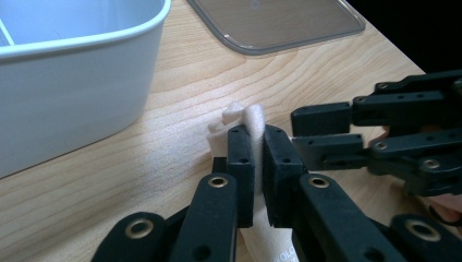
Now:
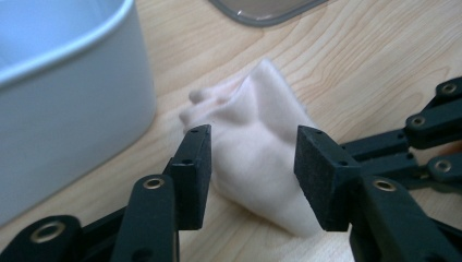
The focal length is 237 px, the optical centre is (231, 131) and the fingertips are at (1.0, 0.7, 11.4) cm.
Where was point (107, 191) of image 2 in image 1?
[84, 175]
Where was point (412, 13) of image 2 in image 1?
[357, 73]
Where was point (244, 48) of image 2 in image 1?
[228, 69]
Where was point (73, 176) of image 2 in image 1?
[53, 153]
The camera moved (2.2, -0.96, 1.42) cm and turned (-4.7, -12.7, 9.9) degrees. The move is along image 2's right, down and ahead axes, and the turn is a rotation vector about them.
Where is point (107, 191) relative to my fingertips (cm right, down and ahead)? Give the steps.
In image 1: (84, 175)
Lens distortion: small
Corrected for the turn = (84, 175) rotated by (4.7, 12.7, -9.9) degrees = (157, 169)
Disparity in x = 157 - 107 = 50 px
Pixels from centre = 157 - 231 = -74 px
Depth = (focal length * move right - pixels from centre * move ahead) / disparity = (237 * 2.2 - (-74) * 1.42) / 50 = (521.4 - (-105.08)) / 50 = 626.48 / 50 = 12.5 cm
Right of the camera = (x - centre x) * depth / focal length = (107 - 231) * 12.5 / 237 = -6.5 cm
Down from the camera = (y - centre y) * depth / focal length = (191 - 131) * 12.5 / 237 = 3.2 cm
Offset = (right, down, depth) - fingertips = (-6.5, 3.2, 12.5) - (1.0, 0.7, 11.4) = (-7.5, 2.5, 1.1) cm
Would closing now pinch that exact spot? no
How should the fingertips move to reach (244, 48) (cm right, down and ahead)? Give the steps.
In image 1: (228, 69)
Lens distortion: small
Corrected for the turn = (228, 69) rotated by (4.7, 12.7, -9.9) degrees = (269, 43)
Disparity in x = 269 - 244 = 25 px
Pixels from centre = 269 - 231 = 38 px
Depth = (focal length * move right - pixels from centre * move ahead) / disparity = (237 * 2.2 - 38 * 1.42) / 25 = (521.4 - 53.96) / 25 = 467.44 / 25 = 18.7 cm
Right of the camera = (x - centre x) * depth / focal length = (244 - 231) * 18.7 / 237 = 1.0 cm
Down from the camera = (y - centre y) * depth / focal length = (48 - 131) * 18.7 / 237 = -6.5 cm
Offset = (right, down, depth) - fingertips = (1.0, -6.5, 18.7) - (1.0, 0.7, 11.4) = (0.0, -7.2, 7.3) cm
Would closing now pinch that exact spot? no
